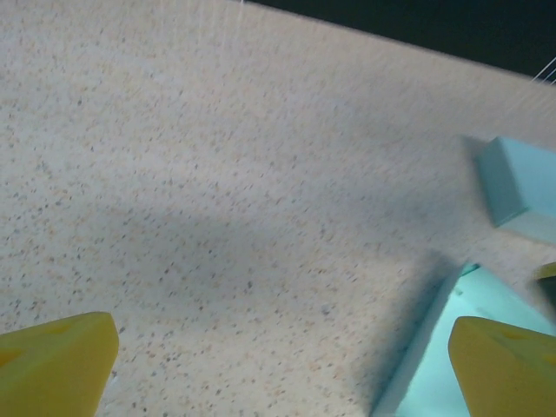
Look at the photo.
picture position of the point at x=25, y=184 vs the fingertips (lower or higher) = higher
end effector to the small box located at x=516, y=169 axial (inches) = 11
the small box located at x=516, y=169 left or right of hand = right
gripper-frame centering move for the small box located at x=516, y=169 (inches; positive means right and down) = 10, 2
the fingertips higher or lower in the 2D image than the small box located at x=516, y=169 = lower
